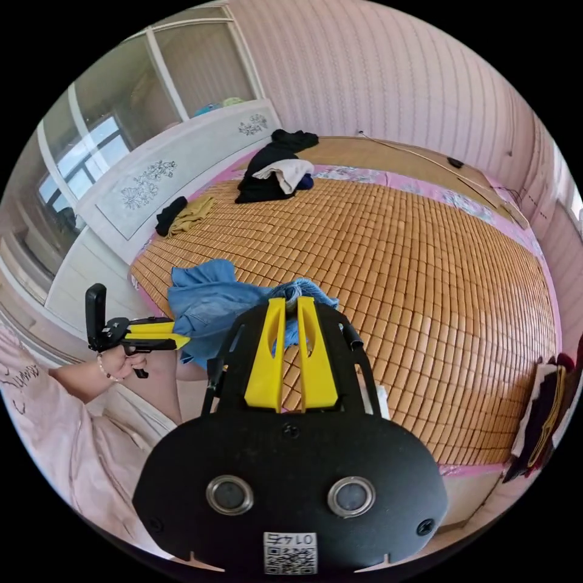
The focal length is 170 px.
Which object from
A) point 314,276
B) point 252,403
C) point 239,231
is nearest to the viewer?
point 252,403

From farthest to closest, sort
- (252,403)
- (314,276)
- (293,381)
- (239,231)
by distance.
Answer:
(239,231)
(314,276)
(293,381)
(252,403)

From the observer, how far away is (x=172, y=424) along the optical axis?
0.239 meters

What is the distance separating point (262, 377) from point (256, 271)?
0.387m

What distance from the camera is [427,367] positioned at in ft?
0.773

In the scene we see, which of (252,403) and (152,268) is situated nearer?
(252,403)

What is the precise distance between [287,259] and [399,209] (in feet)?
1.342

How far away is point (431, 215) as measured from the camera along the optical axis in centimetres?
40.8

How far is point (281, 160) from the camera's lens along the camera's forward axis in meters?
0.585

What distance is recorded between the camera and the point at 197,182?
0.885 m

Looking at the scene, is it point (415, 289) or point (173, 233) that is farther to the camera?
point (173, 233)

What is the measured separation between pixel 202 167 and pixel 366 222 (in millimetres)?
1139

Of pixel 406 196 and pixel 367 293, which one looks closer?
pixel 367 293

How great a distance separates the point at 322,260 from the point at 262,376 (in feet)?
1.226

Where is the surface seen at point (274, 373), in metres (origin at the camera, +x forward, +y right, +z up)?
(0.069, -0.008, -0.032)

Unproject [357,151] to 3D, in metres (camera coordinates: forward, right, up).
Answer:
(0.781, 0.407, 0.917)

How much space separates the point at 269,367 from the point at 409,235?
0.502 m

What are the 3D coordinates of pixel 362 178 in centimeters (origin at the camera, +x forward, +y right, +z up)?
(58.1, 29.9, 50.7)

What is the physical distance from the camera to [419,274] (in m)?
0.325

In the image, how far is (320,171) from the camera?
0.678 metres

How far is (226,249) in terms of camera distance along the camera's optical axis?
50.8cm

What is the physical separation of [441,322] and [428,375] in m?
0.112

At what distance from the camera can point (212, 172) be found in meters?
0.930
